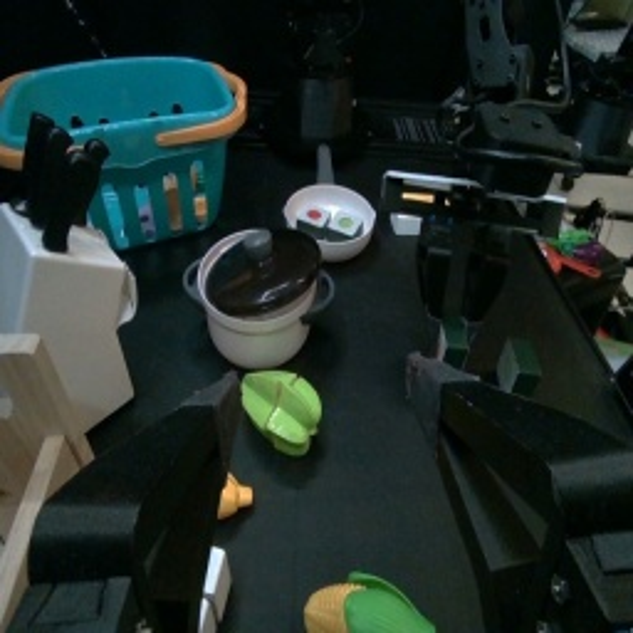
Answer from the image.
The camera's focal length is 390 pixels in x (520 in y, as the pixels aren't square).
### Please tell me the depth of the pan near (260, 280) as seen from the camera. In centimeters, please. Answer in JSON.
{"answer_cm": 37.4}

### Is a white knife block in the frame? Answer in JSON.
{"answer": true}

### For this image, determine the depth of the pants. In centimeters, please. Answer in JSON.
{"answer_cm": null}

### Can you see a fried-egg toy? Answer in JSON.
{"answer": false}

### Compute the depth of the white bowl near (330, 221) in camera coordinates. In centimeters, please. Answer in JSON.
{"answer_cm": 55.5}

